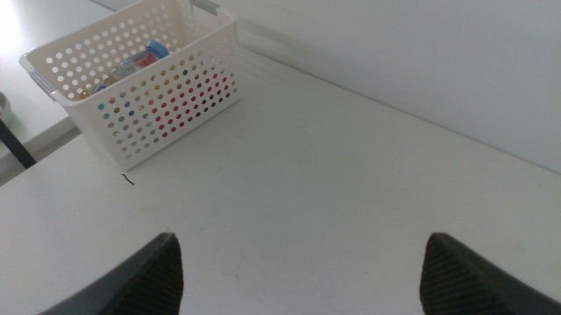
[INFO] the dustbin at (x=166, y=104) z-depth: 0.553 m
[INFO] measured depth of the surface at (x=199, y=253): 0.480 m
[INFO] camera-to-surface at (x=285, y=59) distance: 0.744 m
